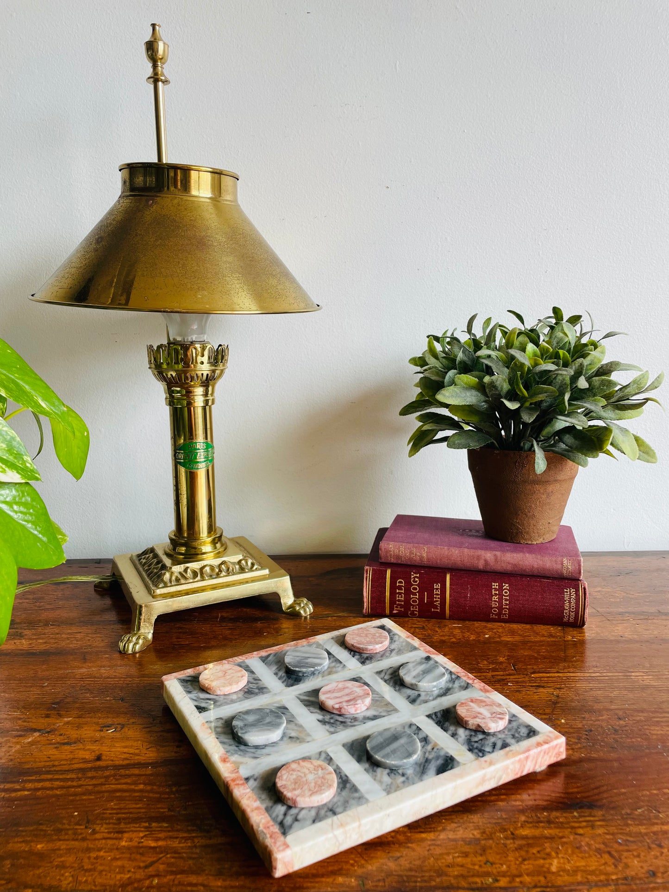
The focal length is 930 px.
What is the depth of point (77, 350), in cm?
97.1
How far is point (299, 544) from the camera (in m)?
1.05
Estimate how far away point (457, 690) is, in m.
0.68
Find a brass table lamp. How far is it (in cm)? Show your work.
Position in the image: (184, 283)
Edge pixels: (153, 24), (203, 604)
Size in pixels = √((203 − 153)² + (604 − 24)²) = 582 px
Actual size ≈ 48.0 cm
Depth = focal length × actual size ÷ size in pixels = 930 × 48.0 ÷ 582 = 76.7 cm
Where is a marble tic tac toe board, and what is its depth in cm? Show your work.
Position in the image: (348, 739)
Edge pixels: (194, 743), (559, 736)
Size in pixels = √((559 − 194)² + (743 − 736)²) = 365 px
Actual size ≈ 24.4 cm
Depth = focal length × actual size ÷ size in pixels = 930 × 24.4 ÷ 365 = 62.2 cm
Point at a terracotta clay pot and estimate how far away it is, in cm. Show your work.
Position in the image: (520, 493)
Edge pixels: (469, 467), (562, 514)
Size in pixels = √((562 − 469)² + (514 − 467)²) = 104 px
Actual size ≈ 9.6 cm
Depth = focal length × actual size ÷ size in pixels = 930 × 9.6 ÷ 104 = 85.8 cm
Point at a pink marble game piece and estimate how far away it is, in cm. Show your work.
Position in the image: (306, 783)
Edge pixels: (275, 784), (336, 782)
Size in pixels = √((336 − 275)² + (784 − 782)²) = 61 px
Actual size ≈ 3.8 cm
Depth = focal length × actual size ÷ size in pixels = 930 × 3.8 ÷ 61 = 57.9 cm
